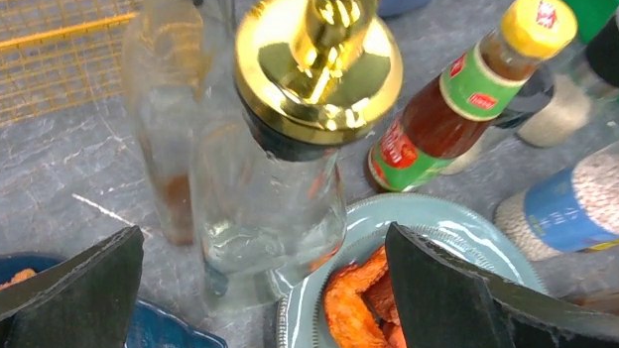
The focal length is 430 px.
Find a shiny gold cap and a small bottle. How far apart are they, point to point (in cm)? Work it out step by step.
Shiny gold cap: pixel (317, 57), depth ≈ 7.9 cm
Small bottle: pixel (451, 109), depth ≈ 25.7 cm
Difference in the image plane ≈ 10.3 cm
Depth difference = 25.7 − 7.9 = 17.8 cm
Distance = √(difference in the image plane² + depth difference²) = √(10.3² + 17.8²) = 20.6 cm
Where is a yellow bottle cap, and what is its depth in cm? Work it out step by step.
Position in the image: (540, 19)
Edge pixels: (515, 1), (562, 48)
Apparent size = √((562 − 515)² + (48 − 1)²) = 66 px
Real size ≈ 3.2 cm
Depth = focal length × real size ÷ apparent size = 430 × 3.2 ÷ 66 = 20.8 cm
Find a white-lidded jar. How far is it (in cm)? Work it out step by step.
Position in the image: (612, 198)
Edge pixels: (585, 158), (616, 240)
Apparent size = √((616 − 585)² + (240 − 158)²) = 88 px
Real size ≈ 5.8 cm
Depth = focal length × real size ÷ apparent size = 430 × 5.8 ÷ 88 = 28.3 cm
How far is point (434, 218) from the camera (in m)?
0.345
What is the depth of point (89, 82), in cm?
36.7
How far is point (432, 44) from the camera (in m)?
0.443
